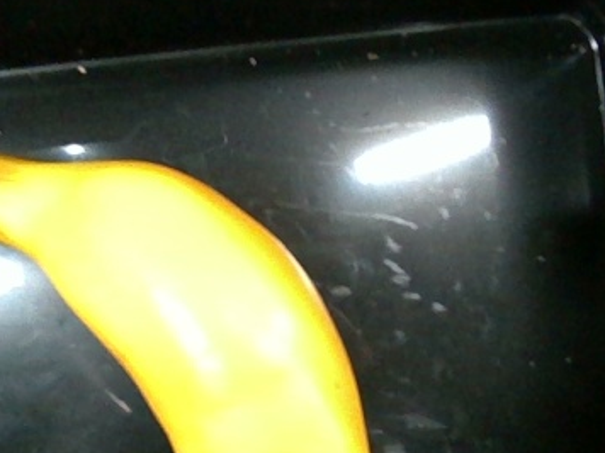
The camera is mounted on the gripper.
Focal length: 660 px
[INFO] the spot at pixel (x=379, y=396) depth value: 5.9 inches
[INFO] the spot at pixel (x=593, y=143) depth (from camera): 6.2 inches
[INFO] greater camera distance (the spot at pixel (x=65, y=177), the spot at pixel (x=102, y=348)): the spot at pixel (x=102, y=348)
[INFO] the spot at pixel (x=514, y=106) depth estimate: 6.2 inches
